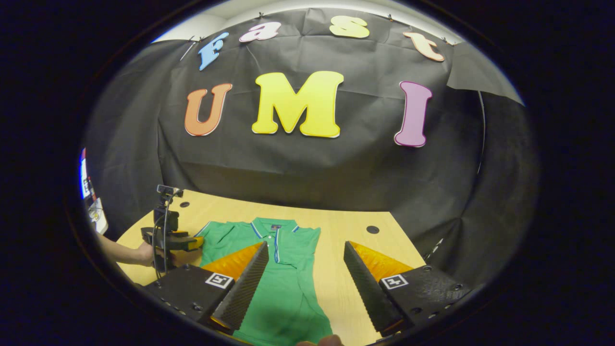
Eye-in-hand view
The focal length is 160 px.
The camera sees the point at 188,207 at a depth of 0.534m.
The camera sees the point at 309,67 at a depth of 0.477m.
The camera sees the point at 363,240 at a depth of 0.486m.
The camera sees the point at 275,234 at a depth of 0.481m.
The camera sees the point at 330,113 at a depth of 0.529m.
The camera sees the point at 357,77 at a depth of 0.468m.
